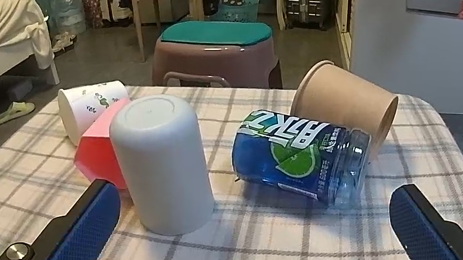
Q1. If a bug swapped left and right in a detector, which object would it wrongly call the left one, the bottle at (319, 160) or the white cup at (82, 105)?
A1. the bottle

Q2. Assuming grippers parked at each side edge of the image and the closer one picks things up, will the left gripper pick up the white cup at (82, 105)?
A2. yes

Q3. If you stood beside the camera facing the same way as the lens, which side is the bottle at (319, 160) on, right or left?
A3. right

